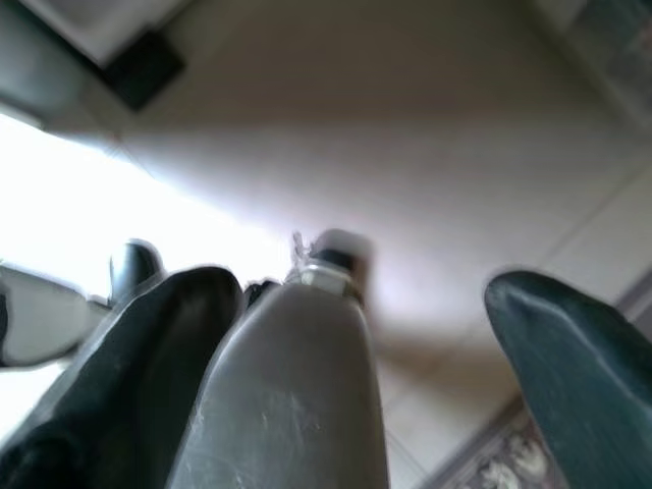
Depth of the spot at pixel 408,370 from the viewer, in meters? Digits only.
0.583
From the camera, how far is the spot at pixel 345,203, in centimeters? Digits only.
58.5
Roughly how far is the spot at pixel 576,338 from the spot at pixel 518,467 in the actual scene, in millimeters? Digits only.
627
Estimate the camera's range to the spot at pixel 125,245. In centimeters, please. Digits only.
59.5
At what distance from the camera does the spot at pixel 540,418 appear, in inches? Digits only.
3.2
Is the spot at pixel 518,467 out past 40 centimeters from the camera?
yep
